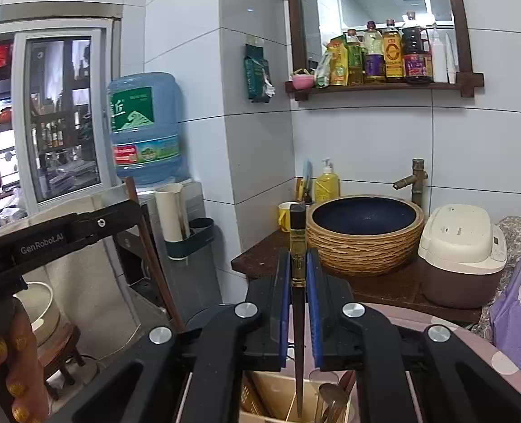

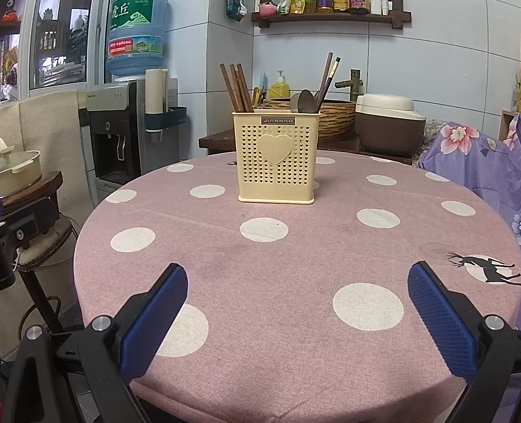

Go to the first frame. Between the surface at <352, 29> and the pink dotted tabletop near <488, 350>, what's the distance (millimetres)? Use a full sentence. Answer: The 3D distance between the surface at <352, 29> and the pink dotted tabletop near <488, 350> comes to 1066mm.
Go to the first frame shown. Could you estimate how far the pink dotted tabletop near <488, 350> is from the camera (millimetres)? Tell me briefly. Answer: The pink dotted tabletop near <488, 350> sits 375mm from the camera.
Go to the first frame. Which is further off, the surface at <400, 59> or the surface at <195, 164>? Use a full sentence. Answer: From the camera's viewpoint, the farther of the surface at <400, 59> and the surface at <195, 164> is the surface at <195, 164>.
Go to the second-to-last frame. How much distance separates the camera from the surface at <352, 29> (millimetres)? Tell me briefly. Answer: The camera is separated from the surface at <352, 29> by 805mm.
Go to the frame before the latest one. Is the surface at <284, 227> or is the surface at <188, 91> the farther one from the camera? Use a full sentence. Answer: Between the surface at <188, 91> and the surface at <284, 227>, the one that lies farther from the camera is the surface at <284, 227>.
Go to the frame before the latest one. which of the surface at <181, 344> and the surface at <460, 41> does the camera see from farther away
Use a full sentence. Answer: Between the surface at <181, 344> and the surface at <460, 41>, the greater distance from the camera belongs to the surface at <460, 41>.
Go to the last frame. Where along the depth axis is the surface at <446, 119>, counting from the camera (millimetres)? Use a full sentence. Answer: In camera coordinates, the surface at <446, 119> has a depth of 1018mm.
